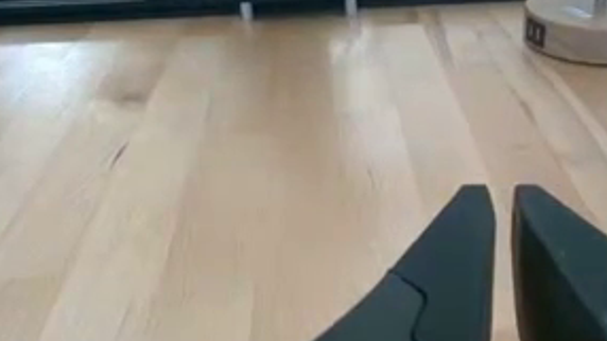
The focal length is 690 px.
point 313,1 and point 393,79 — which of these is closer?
point 393,79

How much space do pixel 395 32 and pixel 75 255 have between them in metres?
0.37

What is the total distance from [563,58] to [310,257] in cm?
32.4

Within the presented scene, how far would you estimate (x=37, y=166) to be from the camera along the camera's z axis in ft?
1.56

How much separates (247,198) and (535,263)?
0.34 metres

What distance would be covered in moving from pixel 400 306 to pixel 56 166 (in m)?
0.44

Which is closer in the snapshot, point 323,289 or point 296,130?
point 323,289

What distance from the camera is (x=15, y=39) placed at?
2.292 ft

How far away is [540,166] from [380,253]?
13.0cm

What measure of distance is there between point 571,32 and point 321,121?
23.0 cm

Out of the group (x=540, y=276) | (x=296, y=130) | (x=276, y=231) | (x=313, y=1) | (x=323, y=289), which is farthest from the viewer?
(x=313, y=1)

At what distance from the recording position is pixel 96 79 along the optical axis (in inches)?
23.40

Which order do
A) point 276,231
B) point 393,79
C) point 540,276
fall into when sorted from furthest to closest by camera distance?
1. point 393,79
2. point 276,231
3. point 540,276

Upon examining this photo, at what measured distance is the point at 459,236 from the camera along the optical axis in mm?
85

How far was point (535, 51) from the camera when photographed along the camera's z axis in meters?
0.58

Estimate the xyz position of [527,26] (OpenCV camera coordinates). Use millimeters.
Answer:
(199, -129, 591)

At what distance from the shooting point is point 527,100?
1.655ft

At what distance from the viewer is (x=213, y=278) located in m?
0.36

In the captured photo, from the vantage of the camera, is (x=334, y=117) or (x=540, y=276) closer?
(x=540, y=276)

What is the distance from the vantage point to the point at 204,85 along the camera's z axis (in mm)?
571

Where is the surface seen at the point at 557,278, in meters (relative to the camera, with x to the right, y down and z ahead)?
(0.029, 0.012, 0.076)

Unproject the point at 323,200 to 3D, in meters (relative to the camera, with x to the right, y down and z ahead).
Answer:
(0.013, 0.017, 0.411)

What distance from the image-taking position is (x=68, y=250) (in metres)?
0.39
